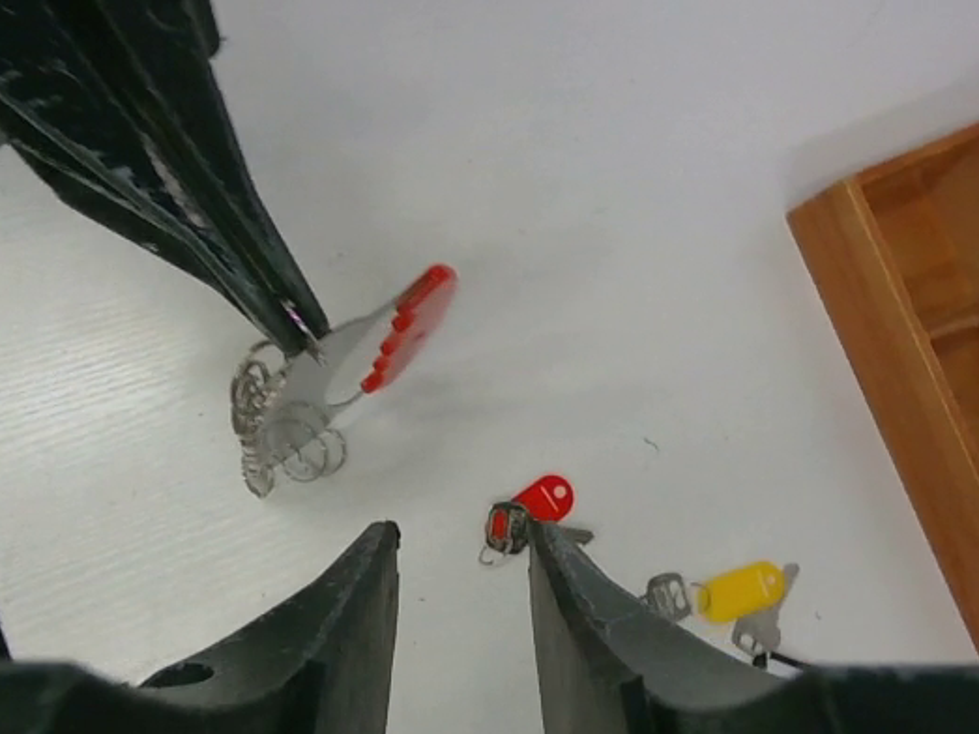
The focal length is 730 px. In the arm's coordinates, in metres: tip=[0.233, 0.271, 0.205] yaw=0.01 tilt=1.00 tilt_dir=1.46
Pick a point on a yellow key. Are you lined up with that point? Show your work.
Yellow key: at (749, 588)
Spot straight below the gripper: (390, 528)
Error right in the picture ~ 0.180 m
Error up in the picture ~ -0.031 m
Picture right, in the arm's axes = (cos(yaw), sin(yaw)) = (cos(0.01), sin(0.01)) = (1.000, 0.010)
Picture up, in the arm's axes = (-sin(yaw), cos(yaw)) = (-0.010, 1.000)
Move = error right * picture right + error up * picture up = 0.180 * (1.000, 0.010) + (-0.031) * (-0.010, 1.000) = (0.180, -0.029) m
Target = tip + move = (0.233, 0.271) + (0.180, -0.029) = (0.413, 0.242) m
Length of the move = sqrt(0.180**2 + (-0.029)**2) = 0.182 m
Lined up (within 0.02 m)? 0.182 >= 0.02, so no
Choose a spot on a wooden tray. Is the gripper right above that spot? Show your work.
Wooden tray: at (946, 298)
Spot straight below the gripper: (390, 528)
Error right in the picture ~ 0.304 m
Error up in the picture ~ 0.124 m
Picture right, in the arm's axes = (cos(yaw), sin(yaw)) = (cos(0.01), sin(0.01)) = (1.000, 0.010)
Picture up, in the arm's axes = (-sin(yaw), cos(yaw)) = (-0.010, 1.000)
Move = error right * picture right + error up * picture up = 0.304 * (1.000, 0.010) + 0.124 * (-0.010, 1.000) = (0.303, 0.127) m
Target = tip + move = (0.233, 0.271) + (0.303, 0.127) = (0.536, 0.398) m
Length of the move = sqrt(0.303**2 + 0.127**2) = 0.329 m
Lined up (within 0.02 m)? 0.329 >= 0.02, so no
